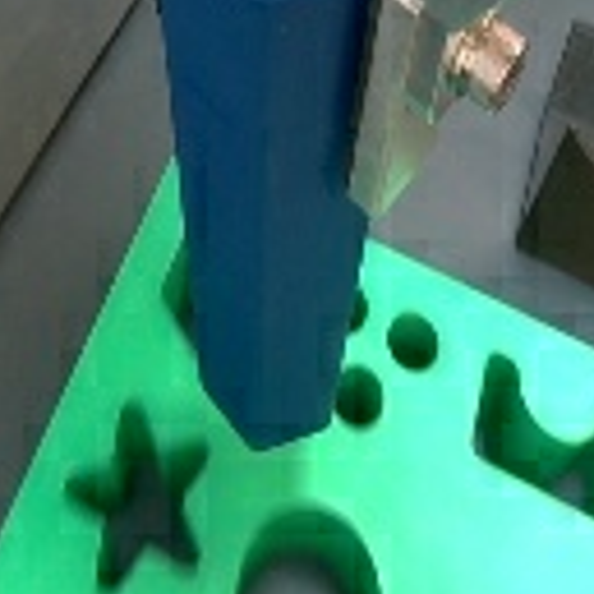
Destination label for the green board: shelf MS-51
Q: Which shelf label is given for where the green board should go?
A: Shelf MS-51
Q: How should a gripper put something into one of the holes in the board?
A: Line the piece up with the matching cutout and lower it gently, without forcing it.
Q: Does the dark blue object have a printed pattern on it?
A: No, it looks plain blue, with flat faces and no printed pattern.
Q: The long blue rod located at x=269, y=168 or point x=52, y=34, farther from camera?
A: point x=52, y=34
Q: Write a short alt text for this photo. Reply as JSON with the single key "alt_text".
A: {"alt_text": "A dark blue angular object in front of a bright green board with shaped cutouts, on a grey surface."}
